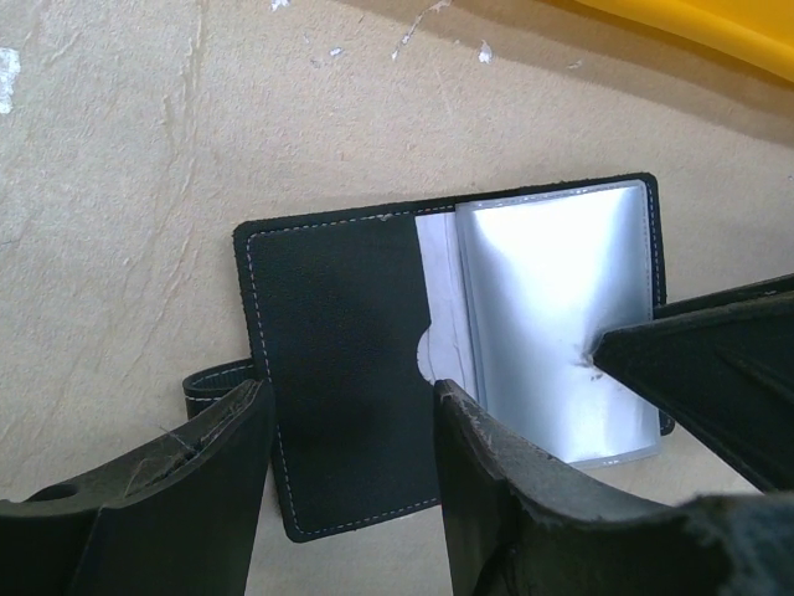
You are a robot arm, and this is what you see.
can u tell if the wallet is left or right of gripper

right

How far is the wallet beyond where the jaws currently end, along the gripper axis?

4.5 cm

how far away is the small black leather-like card holder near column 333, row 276 from the camera in this shot

16.8 cm

Sideways, where's the small black leather-like card holder compared to the fingertips?

0.7 cm to the left

